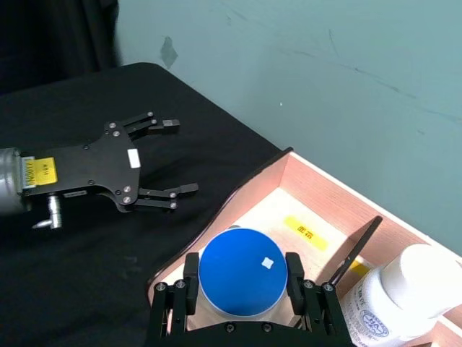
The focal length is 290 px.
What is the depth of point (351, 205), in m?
0.275
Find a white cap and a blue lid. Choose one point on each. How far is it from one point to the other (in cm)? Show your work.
White cap: pixel (422, 278), depth ≈ 15.5 cm
Blue lid: pixel (242, 270), depth ≈ 15.8 cm
Gap in the image plane ≈ 9.9 cm
Depth gap = 15.8 − 15.5 = 0.3 cm
Straight-line distance = √(gap in the image plane² + depth gap²) = √(9.9² + 0.3²) = 9.9 cm
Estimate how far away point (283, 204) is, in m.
0.320
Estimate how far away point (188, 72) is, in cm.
64.1
